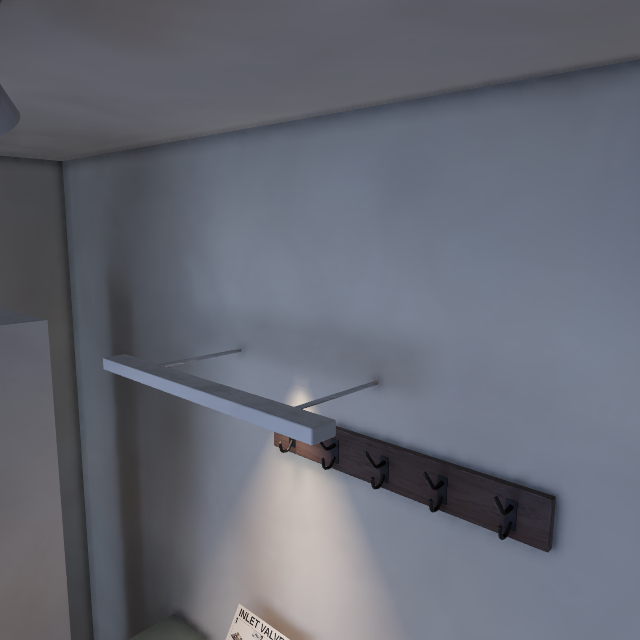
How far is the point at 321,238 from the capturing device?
4.160ft

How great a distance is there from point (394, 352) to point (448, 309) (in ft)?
0.523

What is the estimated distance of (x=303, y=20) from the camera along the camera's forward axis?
2.183ft

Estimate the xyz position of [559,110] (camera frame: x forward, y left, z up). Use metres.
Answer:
(0.890, -0.381, 0.333)

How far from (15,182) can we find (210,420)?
1.162 meters

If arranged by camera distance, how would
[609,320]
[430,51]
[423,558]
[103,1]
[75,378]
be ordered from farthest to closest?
[75,378]
[423,558]
[609,320]
[430,51]
[103,1]

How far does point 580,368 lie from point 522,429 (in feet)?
0.508

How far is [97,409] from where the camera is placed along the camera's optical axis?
2161 millimetres

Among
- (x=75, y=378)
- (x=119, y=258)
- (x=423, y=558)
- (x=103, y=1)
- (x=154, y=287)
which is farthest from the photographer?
(x=75, y=378)

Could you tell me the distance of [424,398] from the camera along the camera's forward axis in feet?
3.701

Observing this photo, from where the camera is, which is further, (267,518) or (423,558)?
(267,518)

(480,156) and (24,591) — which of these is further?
(24,591)

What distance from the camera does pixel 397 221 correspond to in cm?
112.3

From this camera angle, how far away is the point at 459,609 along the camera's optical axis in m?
1.129

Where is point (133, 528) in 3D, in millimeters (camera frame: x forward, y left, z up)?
(2069, 690, -771)

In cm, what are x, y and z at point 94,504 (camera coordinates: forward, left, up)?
(228.2, 91.9, -75.2)

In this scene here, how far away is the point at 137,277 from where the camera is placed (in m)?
1.841

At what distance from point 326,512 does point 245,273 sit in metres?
0.634

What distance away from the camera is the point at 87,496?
2320 mm

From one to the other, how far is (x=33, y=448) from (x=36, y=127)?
0.845 m

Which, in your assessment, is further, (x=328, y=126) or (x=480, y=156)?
(x=328, y=126)

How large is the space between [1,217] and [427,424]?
170.1 centimetres

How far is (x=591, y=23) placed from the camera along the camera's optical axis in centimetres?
66.9
